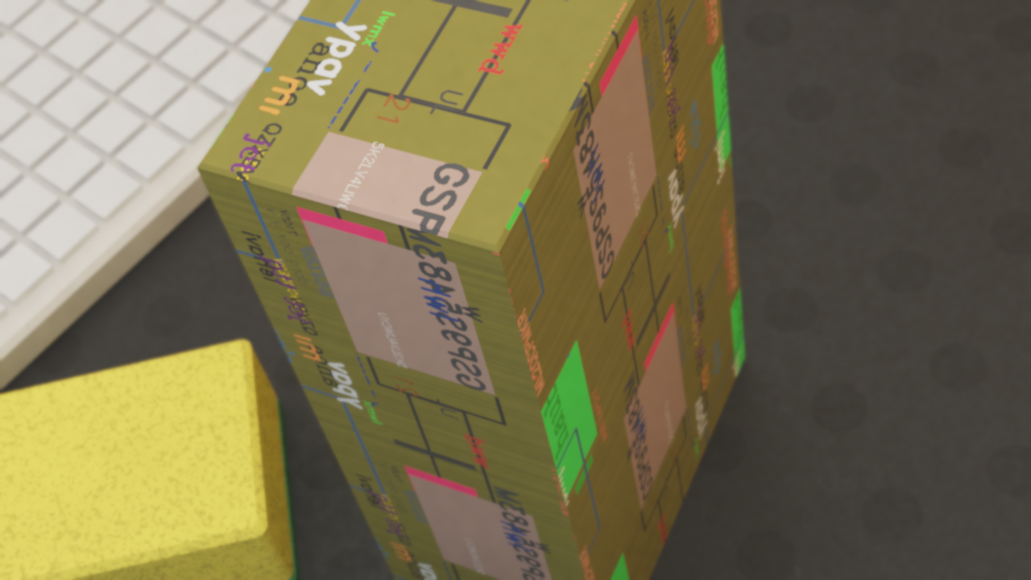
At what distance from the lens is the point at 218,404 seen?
17.60 inches

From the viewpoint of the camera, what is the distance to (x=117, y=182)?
526mm

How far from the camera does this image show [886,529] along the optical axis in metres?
0.437

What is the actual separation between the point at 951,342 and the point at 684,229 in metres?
0.124

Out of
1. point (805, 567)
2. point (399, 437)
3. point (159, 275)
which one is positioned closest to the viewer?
point (399, 437)

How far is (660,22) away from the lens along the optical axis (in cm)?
32.5

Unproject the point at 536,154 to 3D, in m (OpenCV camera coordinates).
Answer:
(0.004, -0.024, 0.289)

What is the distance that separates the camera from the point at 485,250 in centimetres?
28.0

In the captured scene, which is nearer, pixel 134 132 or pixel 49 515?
pixel 49 515

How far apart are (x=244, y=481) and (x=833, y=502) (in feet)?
0.513

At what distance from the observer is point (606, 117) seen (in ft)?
1.018

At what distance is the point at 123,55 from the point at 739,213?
215 mm

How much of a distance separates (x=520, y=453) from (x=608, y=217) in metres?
0.052

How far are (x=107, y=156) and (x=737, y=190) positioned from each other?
20.3 centimetres

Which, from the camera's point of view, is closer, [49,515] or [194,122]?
[49,515]

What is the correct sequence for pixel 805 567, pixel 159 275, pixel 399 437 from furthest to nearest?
pixel 159 275
pixel 805 567
pixel 399 437

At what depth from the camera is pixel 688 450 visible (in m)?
0.440

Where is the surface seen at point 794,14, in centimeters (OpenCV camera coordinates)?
(9.2, -9.1, 54.7)

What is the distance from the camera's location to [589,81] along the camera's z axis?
29.7cm

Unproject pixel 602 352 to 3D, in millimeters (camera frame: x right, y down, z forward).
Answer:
(18, 13, 347)

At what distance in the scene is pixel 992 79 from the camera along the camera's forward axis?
51.9cm

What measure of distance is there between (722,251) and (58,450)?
185 millimetres
